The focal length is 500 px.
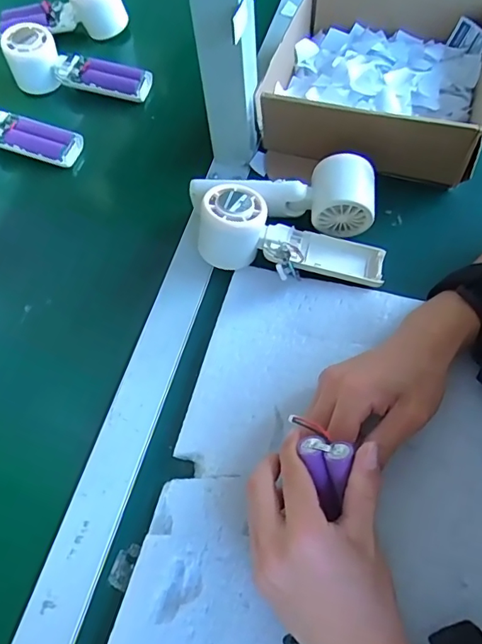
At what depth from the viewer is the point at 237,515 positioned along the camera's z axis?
0.36 m

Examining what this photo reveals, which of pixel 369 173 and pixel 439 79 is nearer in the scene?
pixel 369 173

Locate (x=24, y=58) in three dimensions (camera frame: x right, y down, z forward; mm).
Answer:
(-242, -294, 554)

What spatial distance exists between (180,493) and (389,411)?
16.0cm

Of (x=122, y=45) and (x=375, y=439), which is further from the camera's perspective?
(x=122, y=45)

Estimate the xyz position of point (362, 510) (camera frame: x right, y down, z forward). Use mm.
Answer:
(69, 107, 284)

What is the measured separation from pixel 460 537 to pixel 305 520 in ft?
0.44

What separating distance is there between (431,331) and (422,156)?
19.3 centimetres

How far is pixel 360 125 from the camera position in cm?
44.7

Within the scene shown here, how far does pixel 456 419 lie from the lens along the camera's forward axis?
1.218 ft

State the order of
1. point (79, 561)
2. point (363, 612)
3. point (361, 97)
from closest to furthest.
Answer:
point (363, 612)
point (79, 561)
point (361, 97)

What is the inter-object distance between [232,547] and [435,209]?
0.35 meters

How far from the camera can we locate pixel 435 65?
0.53 meters

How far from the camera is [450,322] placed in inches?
14.01

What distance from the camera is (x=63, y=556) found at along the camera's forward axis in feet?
1.18

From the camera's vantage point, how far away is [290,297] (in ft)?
1.41

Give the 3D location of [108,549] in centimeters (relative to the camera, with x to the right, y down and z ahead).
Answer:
(-9.6, 16.5, 36.3)

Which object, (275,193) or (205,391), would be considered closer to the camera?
(205,391)

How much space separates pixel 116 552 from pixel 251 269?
0.822ft

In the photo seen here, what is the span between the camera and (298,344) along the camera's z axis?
414mm

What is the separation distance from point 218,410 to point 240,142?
272 mm

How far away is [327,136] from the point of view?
1.556ft

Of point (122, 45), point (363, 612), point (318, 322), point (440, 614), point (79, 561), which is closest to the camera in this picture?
point (363, 612)
